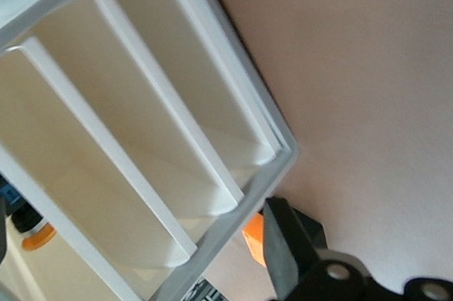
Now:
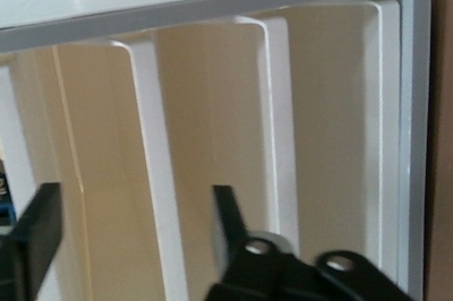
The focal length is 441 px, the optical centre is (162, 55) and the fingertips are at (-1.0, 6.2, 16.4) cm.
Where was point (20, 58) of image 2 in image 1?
out of view
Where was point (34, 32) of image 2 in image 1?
out of view
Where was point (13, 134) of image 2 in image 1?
out of view
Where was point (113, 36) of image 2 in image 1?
[6, 46]
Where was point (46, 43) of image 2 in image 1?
out of view
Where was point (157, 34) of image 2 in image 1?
[33, 30]
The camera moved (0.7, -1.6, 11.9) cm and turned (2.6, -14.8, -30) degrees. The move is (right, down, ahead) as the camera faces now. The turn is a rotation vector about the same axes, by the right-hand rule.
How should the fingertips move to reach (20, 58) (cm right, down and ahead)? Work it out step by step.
Same point in image 1: out of view, so can't triangulate
Depth by eye ~ 21.3 cm
Right of the camera = (x - centre x) * depth / focal length = (20 - 162) * 21.3 / 441 = -6.9 cm
Down from the camera = (y - centre y) * depth / focal length = (58 - 55) * 21.3 / 441 = 0.1 cm
From the fingertips = (right, down, depth) - fingertips = (-6.9, 0.1, 21.3) - (-1.0, 6.2, 16.4) = (-5.9, -6.1, 4.9) cm
Between the fingers? no
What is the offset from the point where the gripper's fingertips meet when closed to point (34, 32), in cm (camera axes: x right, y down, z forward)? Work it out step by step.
Same point in image 1: out of view, so can't triangulate
Depth by eye ~ 19.0 cm
Right of the camera = (x - centre x) * depth / focal length = (34 - 162) * 19.0 / 441 = -5.5 cm
Down from the camera = (y - centre y) * depth / focal length = (32 - 55) * 19.0 / 441 = -1.0 cm
From the fingertips = (right, down, depth) - fingertips = (-5.5, -1.0, 19.0) - (-1.0, 6.2, 16.4) = (-4.5, -7.2, 2.6) cm
Between the fingers? no
